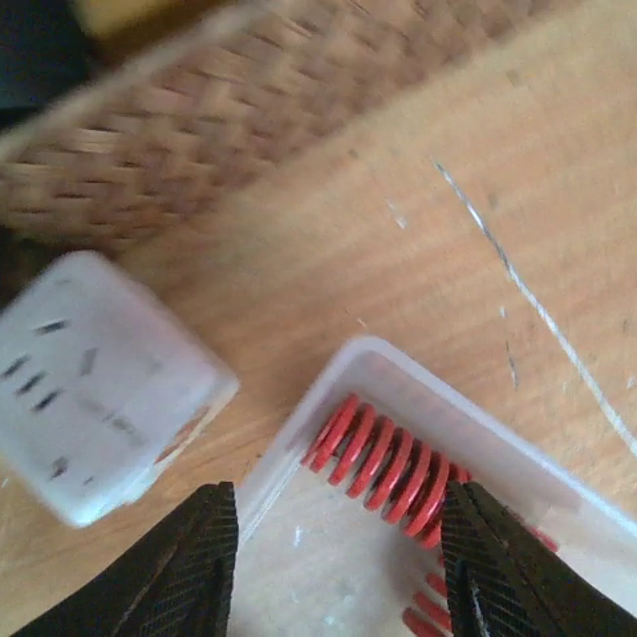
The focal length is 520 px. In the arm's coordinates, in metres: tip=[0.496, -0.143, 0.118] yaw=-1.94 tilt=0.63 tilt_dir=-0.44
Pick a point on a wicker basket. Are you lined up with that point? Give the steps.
Wicker basket: pixel (142, 146)
Going straight down, the gripper lands at: (327, 472)
Gap right in the image ≈ -0.052 m
Gap up in the image ≈ 0.090 m
Image right, in the arm's axes = (cos(yaw), sin(yaw)) = (cos(-1.94), sin(-1.94)) = (-0.361, -0.933)
Image up, in the arm's axes = (-sin(yaw), cos(yaw)) = (0.933, -0.361)
Move = gap right × image right + gap up × image up = -0.052 × (-0.361, -0.933) + 0.090 × (0.933, -0.361) = (0.103, 0.016) m
New position = tip + move = (0.496, -0.143) + (0.103, 0.016) = (0.599, -0.127) m
Length of the move = √(0.103² + 0.016²) = 0.104 m
Lined up (within 0.02 m)? 0.104 ≥ 0.02, so no
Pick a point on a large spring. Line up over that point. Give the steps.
Large spring: pixel (401, 474)
Going straight down, the gripper lands at: (327, 472)
Gap right in the image ≈ 0.023 m
Gap up in the image ≈ -0.001 m
Image right, in the arm's axes = (cos(yaw), sin(yaw)) = (cos(-1.94), sin(-1.94)) = (-0.361, -0.933)
Image up, in the arm's axes = (-sin(yaw), cos(yaw)) = (0.933, -0.361)
Move = gap right × image right + gap up × image up = 0.023 × (-0.361, -0.933) + (-0.001) × (0.933, -0.361) = (-0.009, -0.021) m
New position = tip + move = (0.496, -0.143) + (-0.009, -0.021) = (0.487, -0.164) m
Length of the move = √((-0.009)² + (-0.021)²) = 0.023 m
Lined up before the move (within 0.02 m)? 0.023 ≥ 0.02, so no
